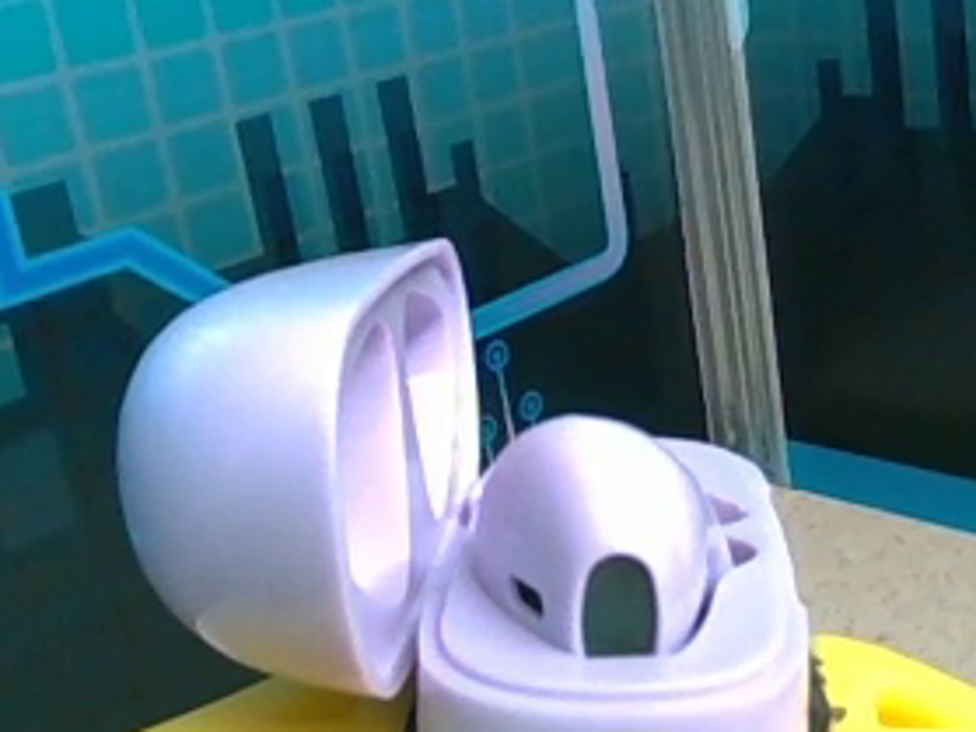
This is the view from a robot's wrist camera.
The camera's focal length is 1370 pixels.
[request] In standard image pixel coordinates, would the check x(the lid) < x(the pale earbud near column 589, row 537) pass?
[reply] Yes
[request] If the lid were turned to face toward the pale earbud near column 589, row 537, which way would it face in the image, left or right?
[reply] Right
